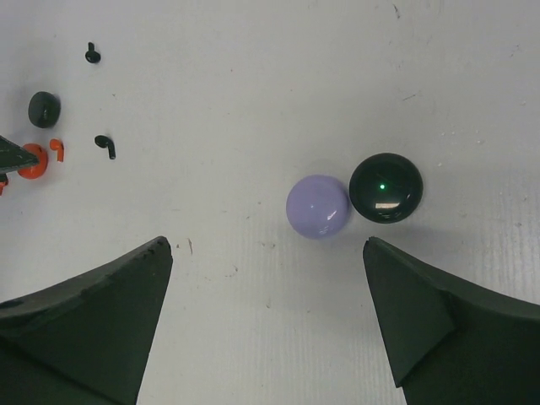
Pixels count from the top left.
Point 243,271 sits 28.9 centimetres from the camera.
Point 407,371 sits 10.3 centimetres from the camera.
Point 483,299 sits 7.9 centimetres from the camera.
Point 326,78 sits 26.7 centimetres from the camera.
